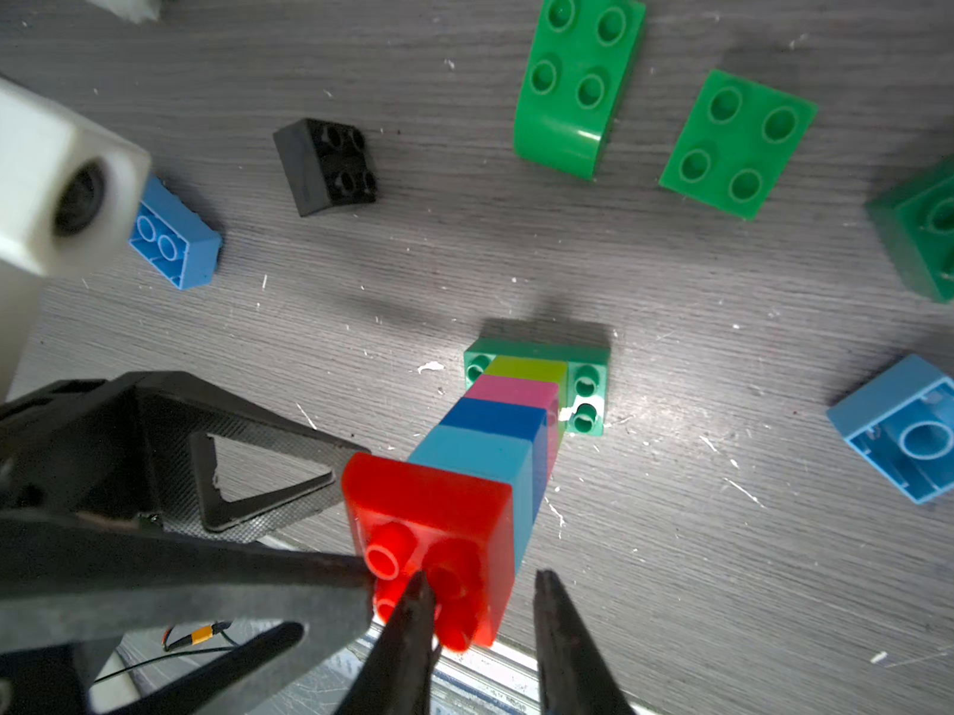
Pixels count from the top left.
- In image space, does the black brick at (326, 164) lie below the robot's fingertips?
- No.
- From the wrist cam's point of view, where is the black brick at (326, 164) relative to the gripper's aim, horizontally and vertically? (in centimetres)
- Shift 7.0 cm to the left and 8.2 cm up.
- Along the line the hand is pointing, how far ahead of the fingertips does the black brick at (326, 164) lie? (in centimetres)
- Looks like 11.7 cm.
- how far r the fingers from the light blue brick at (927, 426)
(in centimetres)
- I'd put it at 15.1 cm.
